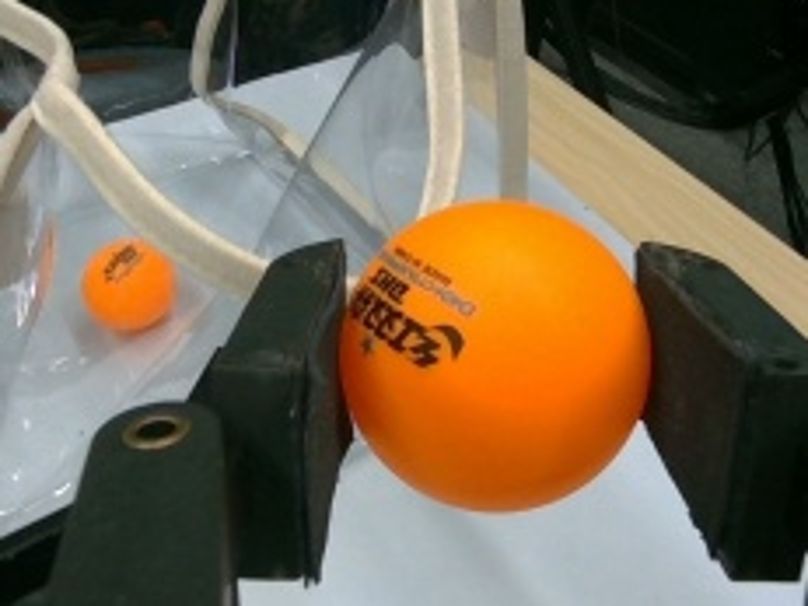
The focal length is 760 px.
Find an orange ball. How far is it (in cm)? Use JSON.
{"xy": [494, 352], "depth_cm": 8.5}
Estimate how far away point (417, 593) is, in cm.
26.9
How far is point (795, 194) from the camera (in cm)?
141.6
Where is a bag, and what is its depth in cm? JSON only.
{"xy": [127, 180], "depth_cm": 14.4}
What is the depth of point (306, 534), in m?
0.077
